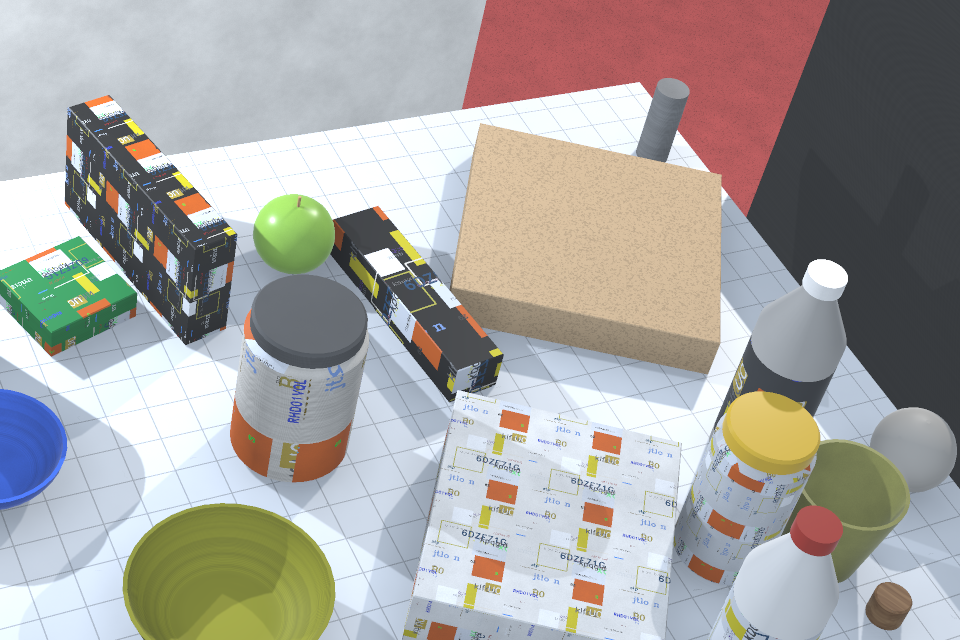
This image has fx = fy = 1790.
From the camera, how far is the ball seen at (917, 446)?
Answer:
138 cm
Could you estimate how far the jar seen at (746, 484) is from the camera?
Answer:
124 cm
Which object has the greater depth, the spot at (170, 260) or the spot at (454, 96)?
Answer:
the spot at (454, 96)
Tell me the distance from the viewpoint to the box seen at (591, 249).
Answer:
150 cm
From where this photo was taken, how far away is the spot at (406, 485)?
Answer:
133 cm
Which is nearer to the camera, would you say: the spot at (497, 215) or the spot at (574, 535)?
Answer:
the spot at (574, 535)
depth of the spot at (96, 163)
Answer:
140 cm
